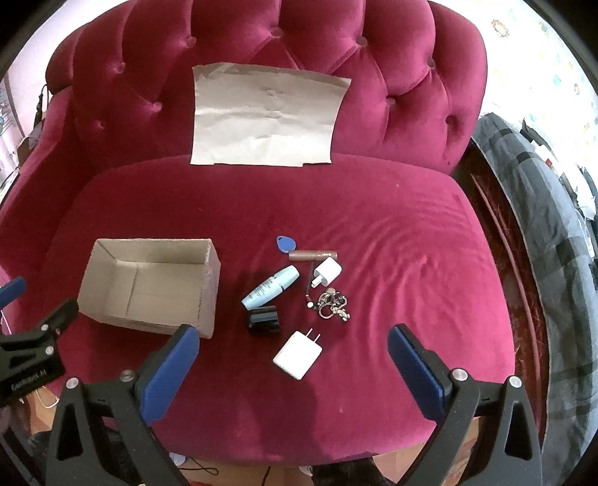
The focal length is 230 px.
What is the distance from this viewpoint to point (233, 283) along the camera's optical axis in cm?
33.1

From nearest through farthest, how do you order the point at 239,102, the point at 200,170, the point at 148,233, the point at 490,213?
the point at 148,233, the point at 239,102, the point at 200,170, the point at 490,213

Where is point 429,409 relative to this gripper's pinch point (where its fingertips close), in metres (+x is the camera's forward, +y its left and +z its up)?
(-0.065, -0.051, -0.022)

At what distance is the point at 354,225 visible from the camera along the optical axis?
0.39 metres

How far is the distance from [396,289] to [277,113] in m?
0.42

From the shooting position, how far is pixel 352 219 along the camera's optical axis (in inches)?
15.71

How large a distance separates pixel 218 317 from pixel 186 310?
0.162 feet

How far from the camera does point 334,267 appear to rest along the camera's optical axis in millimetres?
327

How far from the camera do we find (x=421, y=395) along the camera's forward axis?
71mm

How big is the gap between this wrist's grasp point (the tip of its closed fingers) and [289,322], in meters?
0.19

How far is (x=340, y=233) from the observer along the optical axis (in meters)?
0.38

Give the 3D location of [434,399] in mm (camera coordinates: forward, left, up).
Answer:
(62, -51, -52)

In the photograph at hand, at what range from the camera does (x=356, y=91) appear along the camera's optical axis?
1.264 feet

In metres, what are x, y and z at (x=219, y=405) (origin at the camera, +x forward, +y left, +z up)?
(0.248, 0.101, -0.194)

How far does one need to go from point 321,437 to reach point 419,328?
0.737 ft

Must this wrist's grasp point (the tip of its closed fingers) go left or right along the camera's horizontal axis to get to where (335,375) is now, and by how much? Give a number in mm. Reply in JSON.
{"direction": "right", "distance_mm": 54}

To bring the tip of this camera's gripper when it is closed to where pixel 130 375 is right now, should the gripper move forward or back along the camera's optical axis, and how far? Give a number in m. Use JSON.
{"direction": "back", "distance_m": 0.067}

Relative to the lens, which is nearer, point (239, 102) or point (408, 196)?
point (239, 102)

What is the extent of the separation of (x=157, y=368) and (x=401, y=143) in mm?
614

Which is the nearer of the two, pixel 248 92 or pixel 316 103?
pixel 248 92

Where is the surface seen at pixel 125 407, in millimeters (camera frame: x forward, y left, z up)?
(46, 55, -48)

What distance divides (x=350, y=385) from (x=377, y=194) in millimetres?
356

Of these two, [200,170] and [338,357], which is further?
[200,170]

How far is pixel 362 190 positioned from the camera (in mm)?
437

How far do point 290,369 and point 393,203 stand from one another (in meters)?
0.36

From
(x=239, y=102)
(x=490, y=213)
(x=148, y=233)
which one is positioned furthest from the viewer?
(x=490, y=213)

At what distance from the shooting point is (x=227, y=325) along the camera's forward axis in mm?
302
